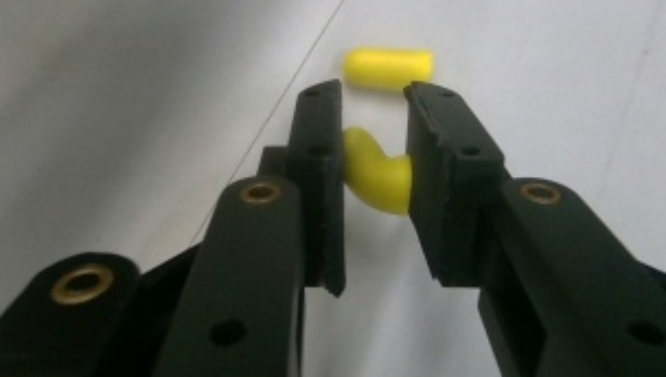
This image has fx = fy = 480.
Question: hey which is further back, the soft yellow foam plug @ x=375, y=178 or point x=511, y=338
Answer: soft yellow foam plug @ x=375, y=178

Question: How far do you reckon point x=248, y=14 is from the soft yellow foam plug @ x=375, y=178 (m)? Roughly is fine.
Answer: 0.07

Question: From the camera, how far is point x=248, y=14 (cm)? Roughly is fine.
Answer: 14

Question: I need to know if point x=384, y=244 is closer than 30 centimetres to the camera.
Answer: yes

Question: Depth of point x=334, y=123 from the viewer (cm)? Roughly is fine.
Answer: 10

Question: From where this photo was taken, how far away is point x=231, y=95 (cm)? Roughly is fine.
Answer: 14

